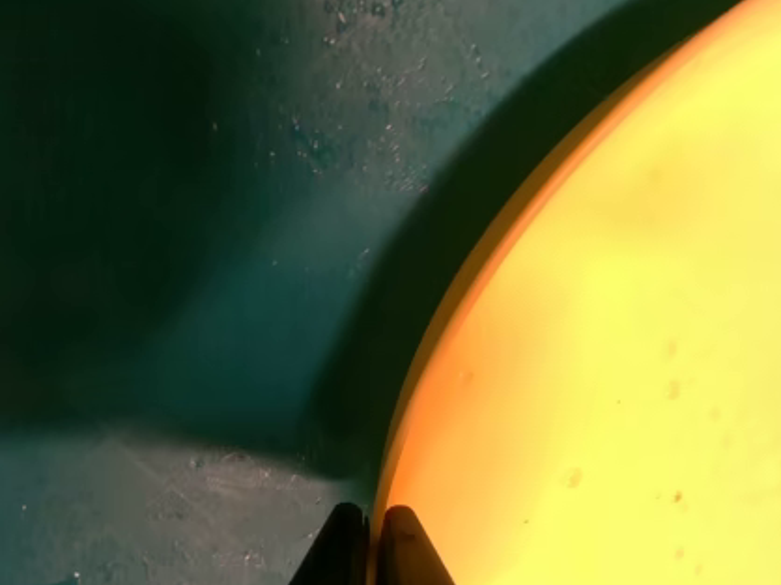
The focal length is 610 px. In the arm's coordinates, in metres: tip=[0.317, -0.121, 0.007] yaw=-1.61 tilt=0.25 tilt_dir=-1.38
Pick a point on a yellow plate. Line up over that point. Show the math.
Yellow plate: pixel (707, 318)
Where the gripper would land: (349, 483)
Offset right in the image: about 0.065 m
Offset up in the image: about 0.027 m
Image right, in the arm's axes = (cos(yaw), sin(yaw)) = (cos(-1.61), sin(-1.61)) = (-0.039, -0.999)
Image up, in the arm's axes = (-sin(yaw), cos(yaw)) = (0.999, -0.039)
Move = offset right * image right + offset up * image up = 0.065 * (-0.039, -0.999) + 0.027 * (0.999, -0.039) = (0.024, -0.066) m
Goal = tip + move = (0.317, -0.121) + (0.024, -0.066) = (0.341, -0.187) m
Length of the move = sqrt(0.024^2 + (-0.066)^2) = 0.070 m
Lined up to begin with (within 0.02 m)? 0.070 >= 0.02, so no
